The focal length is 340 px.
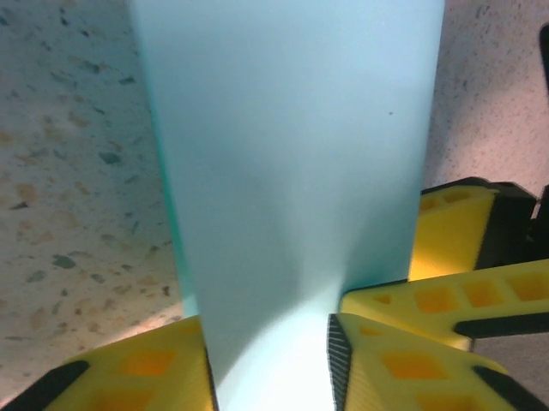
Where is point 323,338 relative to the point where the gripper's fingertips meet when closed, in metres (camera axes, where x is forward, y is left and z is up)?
(0.018, -0.015, -0.010)

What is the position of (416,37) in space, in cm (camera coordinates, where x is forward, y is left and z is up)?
(8.8, -3.8, 4.5)

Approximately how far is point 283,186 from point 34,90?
0.176 feet

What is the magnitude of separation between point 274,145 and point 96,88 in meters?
0.040

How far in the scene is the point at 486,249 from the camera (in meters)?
0.135

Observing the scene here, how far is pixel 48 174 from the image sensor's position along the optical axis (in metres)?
0.069

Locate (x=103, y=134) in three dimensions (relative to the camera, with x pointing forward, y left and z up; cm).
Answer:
(7.3, 3.8, 1.6)

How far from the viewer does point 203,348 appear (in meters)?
0.071

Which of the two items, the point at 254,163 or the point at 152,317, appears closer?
the point at 254,163

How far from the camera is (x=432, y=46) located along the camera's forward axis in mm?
93

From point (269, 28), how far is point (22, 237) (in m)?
0.068

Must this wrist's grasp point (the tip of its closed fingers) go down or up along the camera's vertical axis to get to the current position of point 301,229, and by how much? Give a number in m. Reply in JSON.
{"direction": "up", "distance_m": 0.028}

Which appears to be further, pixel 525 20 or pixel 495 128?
pixel 495 128

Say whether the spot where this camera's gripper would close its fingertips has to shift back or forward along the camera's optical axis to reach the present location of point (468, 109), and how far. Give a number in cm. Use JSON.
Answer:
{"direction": "forward", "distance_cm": 9.1}

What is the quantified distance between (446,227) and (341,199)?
0.212ft

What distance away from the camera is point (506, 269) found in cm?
9.2

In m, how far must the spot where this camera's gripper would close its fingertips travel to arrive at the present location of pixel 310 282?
0.015

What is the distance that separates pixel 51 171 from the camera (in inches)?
2.74

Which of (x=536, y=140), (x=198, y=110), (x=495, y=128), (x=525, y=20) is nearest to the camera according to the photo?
(x=198, y=110)

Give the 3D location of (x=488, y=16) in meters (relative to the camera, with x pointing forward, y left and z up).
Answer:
(0.164, -0.106, 0.093)

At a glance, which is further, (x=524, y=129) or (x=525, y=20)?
(x=524, y=129)

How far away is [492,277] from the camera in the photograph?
92mm

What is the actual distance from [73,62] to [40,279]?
0.158 ft

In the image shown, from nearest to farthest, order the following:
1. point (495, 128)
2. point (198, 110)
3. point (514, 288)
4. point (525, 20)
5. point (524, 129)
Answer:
point (198, 110)
point (514, 288)
point (525, 20)
point (495, 128)
point (524, 129)

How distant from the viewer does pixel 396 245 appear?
0.377 feet

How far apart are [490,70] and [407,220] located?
13.2cm

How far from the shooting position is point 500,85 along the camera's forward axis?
200 mm
